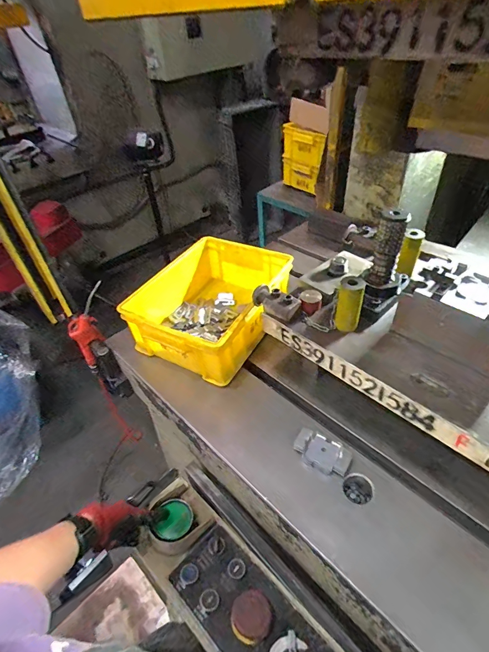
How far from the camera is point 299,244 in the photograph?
1194 mm

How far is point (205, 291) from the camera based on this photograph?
979 mm

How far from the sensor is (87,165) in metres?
1.985

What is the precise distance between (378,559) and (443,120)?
0.567m

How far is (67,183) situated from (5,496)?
5.422ft

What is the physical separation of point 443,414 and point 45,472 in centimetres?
186.9

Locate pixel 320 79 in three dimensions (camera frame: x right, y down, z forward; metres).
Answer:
(0.095, -0.306, 0.440)

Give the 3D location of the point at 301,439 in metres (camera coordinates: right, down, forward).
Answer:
(0.097, 0.194, 0.603)

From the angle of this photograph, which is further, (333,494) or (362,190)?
(362,190)

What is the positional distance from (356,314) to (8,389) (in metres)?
1.745

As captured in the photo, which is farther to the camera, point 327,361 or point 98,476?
point 98,476

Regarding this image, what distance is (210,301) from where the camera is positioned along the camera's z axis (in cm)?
93.2

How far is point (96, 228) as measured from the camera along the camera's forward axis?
240.8 centimetres

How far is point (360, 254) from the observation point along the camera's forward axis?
85.9 centimetres

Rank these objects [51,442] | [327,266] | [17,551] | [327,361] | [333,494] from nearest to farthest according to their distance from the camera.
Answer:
[17,551] < [333,494] < [327,361] < [327,266] < [51,442]

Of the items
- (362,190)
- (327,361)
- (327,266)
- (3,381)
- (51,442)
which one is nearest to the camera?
(327,361)

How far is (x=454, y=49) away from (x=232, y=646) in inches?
30.85

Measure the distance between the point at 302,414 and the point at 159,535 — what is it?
32.5 cm

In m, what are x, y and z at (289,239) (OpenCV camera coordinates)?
(0.154, -0.295, 1.210)

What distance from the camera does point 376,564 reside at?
1.627 ft

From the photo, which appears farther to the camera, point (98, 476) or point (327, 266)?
point (98, 476)

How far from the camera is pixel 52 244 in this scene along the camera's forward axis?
2109 mm

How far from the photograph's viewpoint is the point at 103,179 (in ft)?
6.966
